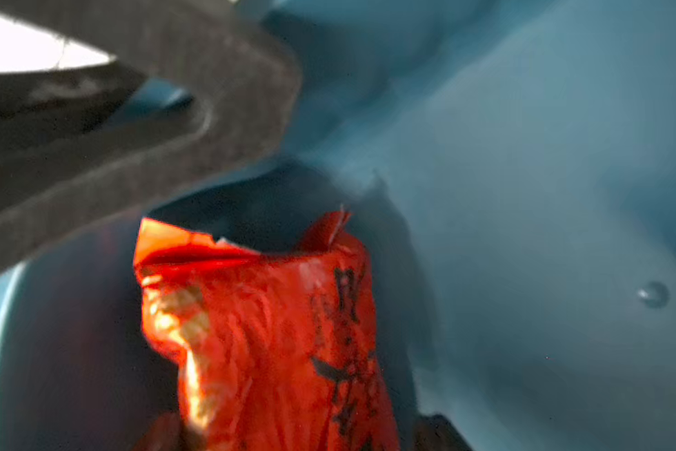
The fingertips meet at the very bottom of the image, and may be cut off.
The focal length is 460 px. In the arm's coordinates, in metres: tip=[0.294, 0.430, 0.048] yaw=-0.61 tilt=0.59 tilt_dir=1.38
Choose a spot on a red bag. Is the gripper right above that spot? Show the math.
Red bag: at (261, 324)
Where the gripper would land: (306, 439)
Gap right in the image ≈ -0.006 m
Gap up in the image ≈ 0.023 m
Image right, in the arm's axes = (cos(yaw), sin(yaw)) = (cos(-0.61), sin(-0.61)) = (0.820, -0.573)
Image up, in the arm's axes = (-sin(yaw), cos(yaw)) = (0.573, 0.820)
Move = gap right · image right + gap up · image up = -0.006 · (0.820, -0.573) + 0.023 · (0.573, 0.820) = (0.008, 0.022) m
Goal = tip + move = (0.294, 0.430) + (0.008, 0.022) = (0.302, 0.452) m
Distance to move = √(0.008² + 0.022²) = 0.023 m
Lined up (within 0.02 m)? 0.023 ≥ 0.02, so no
